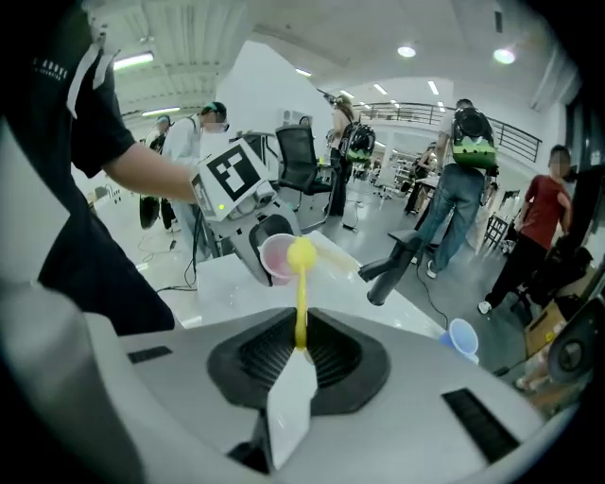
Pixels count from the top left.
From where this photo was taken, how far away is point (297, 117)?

The distance between the lens and point (297, 117) is 10.3ft.

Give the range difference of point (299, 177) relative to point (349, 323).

Point (299, 177) sits deeper in the scene than point (349, 323), by 4.2ft.

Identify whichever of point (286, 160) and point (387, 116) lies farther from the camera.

Of point (286, 160) and point (387, 116), the more remote from the camera is point (387, 116).

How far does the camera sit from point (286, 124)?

The range from the camera to point (286, 124) is 10.1ft.

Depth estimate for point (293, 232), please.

Along the camera's viewing axis, point (293, 232) is 0.8ft out.

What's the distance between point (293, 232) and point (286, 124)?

Point (293, 232) and point (286, 124) are 13.4ft apart.

